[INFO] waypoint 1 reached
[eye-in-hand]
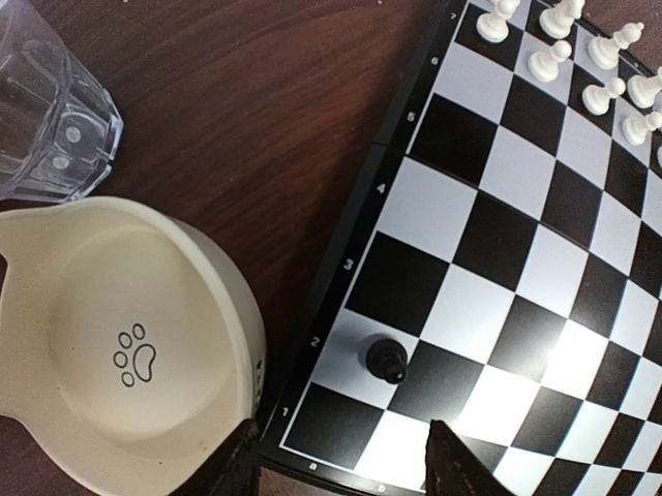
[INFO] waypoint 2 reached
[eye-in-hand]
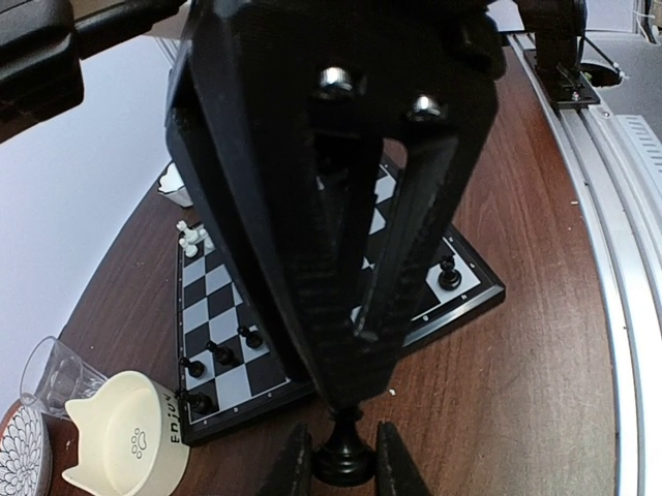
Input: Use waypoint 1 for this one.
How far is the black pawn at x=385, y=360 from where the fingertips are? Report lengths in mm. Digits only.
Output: 36
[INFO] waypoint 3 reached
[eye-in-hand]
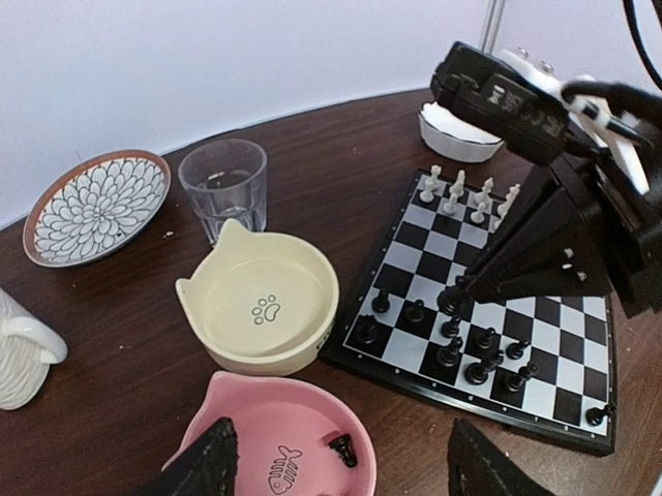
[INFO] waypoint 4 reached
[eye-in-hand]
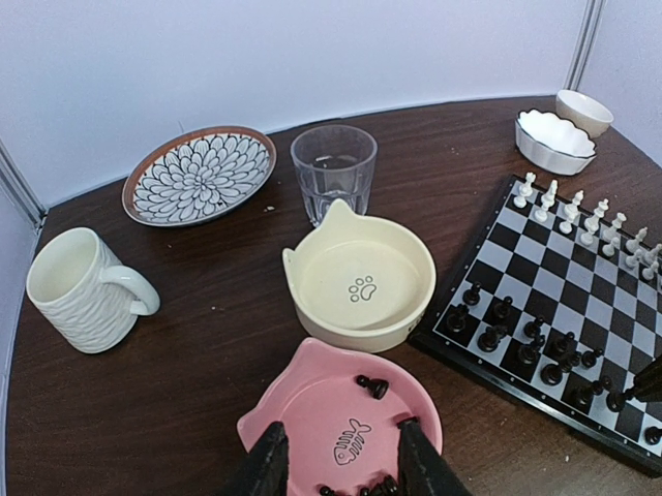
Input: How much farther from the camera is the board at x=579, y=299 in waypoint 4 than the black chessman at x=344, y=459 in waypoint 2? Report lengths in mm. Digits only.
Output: 207
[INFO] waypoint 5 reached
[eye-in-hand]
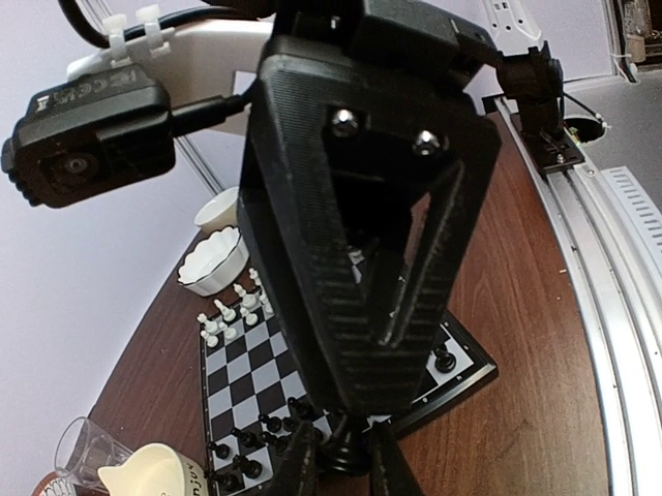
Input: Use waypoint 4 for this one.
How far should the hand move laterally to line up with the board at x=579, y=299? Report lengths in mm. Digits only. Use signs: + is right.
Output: 236
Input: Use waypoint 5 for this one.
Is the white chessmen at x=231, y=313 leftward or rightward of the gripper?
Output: left
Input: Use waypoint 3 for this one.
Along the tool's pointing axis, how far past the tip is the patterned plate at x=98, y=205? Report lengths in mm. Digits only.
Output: 302
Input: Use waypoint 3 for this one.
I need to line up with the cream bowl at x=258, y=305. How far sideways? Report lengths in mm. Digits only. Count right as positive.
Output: -76
